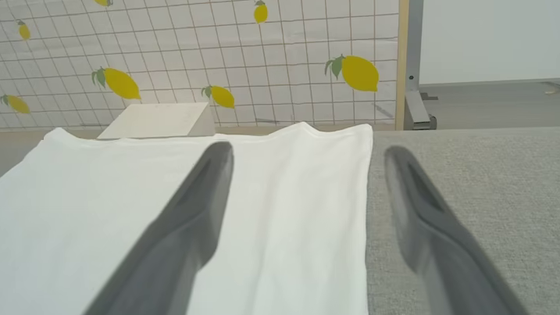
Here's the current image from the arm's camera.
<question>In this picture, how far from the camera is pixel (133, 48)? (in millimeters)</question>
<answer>899 millimeters.</answer>
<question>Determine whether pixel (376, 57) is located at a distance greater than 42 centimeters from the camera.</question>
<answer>yes</answer>
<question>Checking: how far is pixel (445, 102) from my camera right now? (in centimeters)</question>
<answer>Looks like 105.4 centimeters.</answer>
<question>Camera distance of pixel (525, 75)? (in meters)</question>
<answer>The camera is 0.948 meters from pixel (525, 75).</answer>
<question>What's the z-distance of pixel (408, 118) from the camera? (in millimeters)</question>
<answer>Close to 918 millimeters.</answer>
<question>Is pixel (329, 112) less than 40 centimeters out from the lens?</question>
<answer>no</answer>
